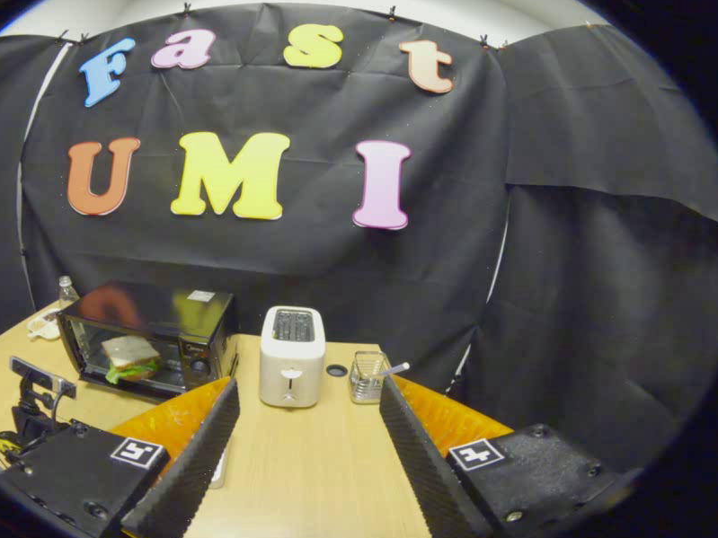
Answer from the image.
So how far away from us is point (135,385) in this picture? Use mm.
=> Estimated at 415 mm.
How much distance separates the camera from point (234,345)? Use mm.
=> I'd say 591 mm.
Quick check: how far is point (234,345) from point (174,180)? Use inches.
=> Roughly 23.8 in.
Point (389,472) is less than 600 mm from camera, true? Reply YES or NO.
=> YES
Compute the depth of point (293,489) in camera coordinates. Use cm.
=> 31.5 cm from the camera.
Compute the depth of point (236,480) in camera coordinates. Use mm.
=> I'd estimate 301 mm.
